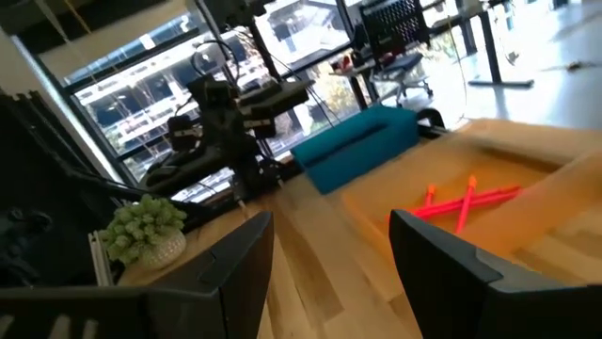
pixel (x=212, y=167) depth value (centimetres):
109.4
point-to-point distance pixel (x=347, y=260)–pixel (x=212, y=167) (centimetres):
79.5
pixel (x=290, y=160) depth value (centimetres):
82.4
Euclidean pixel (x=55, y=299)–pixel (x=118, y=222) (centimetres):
64.0
